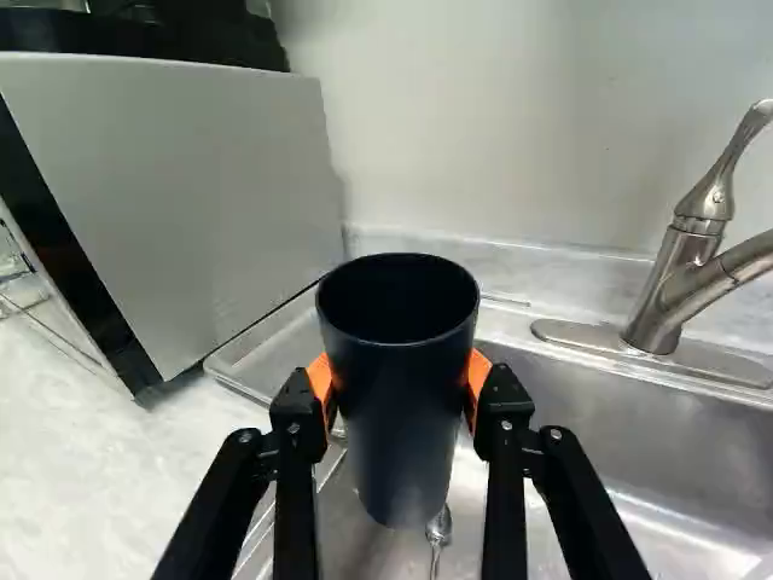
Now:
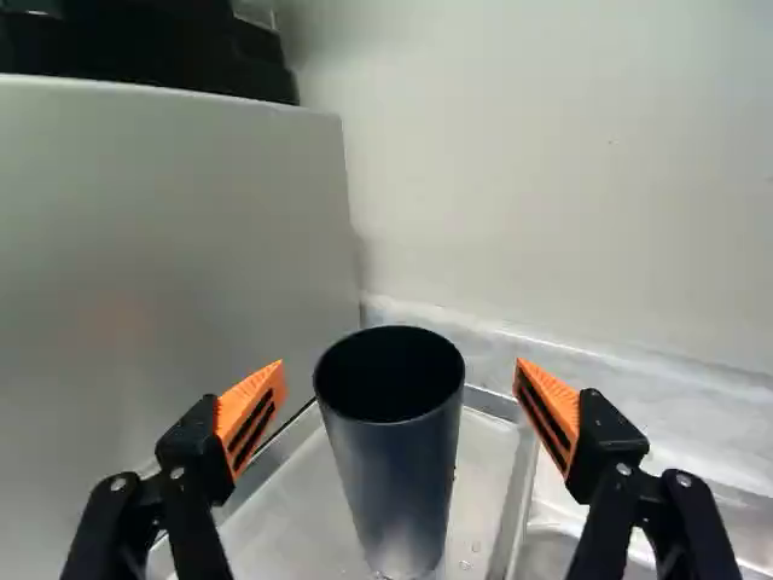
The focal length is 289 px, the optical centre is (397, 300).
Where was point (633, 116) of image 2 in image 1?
[506, 77]
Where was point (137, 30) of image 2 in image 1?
[199, 30]
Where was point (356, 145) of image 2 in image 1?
[332, 101]
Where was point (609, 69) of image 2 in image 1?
[490, 46]
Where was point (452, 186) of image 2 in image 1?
[401, 130]
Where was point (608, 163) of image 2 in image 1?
[494, 110]
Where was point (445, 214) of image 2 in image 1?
[398, 152]
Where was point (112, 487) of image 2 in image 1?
on the gripper
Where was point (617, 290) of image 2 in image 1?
[508, 197]
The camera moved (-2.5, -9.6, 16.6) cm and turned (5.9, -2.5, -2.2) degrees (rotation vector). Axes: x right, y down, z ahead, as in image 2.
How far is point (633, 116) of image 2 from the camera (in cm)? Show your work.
Same point in image 1: (506, 77)
Lens distortion: small
Corrected for the turn = (506, 77) rotated by (-5.9, 2.5, 2.2) degrees = (520, 122)
Shift in x = 520 - 633 = -113 px
Pixels from centre = 520 - 397 = 123 px
Depth = (focal length * move right - pixels from centre * move ahead) / shift = (289 * (-2.5) - 123 * 16.6) / (-113) = (-722.5 - 2041.8) / (-113) = -2764.3 / (-113) = 24.5 cm
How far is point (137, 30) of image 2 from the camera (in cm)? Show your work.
Same point in image 1: (199, 30)
Lens distortion: too large to triangulate
Depth by eye: about 17.0 cm
